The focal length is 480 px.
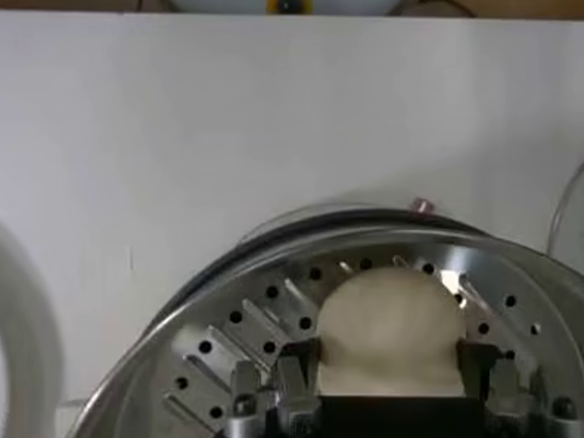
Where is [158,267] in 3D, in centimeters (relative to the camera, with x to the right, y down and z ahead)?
(-10.4, 3.9, 40.2)

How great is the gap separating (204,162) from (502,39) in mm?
270

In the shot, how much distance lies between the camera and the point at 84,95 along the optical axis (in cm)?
38.9

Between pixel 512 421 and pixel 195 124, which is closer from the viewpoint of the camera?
pixel 512 421

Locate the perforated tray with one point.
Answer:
(199, 393)

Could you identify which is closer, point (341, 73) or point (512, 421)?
point (512, 421)

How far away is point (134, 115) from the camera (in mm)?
392

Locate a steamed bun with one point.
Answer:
[388,332]

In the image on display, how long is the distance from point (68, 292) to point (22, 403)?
0.320ft

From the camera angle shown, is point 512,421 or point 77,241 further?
point 77,241

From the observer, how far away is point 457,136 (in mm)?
400

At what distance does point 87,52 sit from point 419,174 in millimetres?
271

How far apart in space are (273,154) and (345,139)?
6.0 centimetres

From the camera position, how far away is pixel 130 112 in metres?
0.39

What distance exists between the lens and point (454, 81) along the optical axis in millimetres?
397

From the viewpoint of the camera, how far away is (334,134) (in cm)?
39.7

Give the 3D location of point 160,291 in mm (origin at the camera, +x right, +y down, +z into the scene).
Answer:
(-103, 58, 404)

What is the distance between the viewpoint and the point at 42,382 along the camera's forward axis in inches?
16.13

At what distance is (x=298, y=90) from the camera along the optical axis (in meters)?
0.39
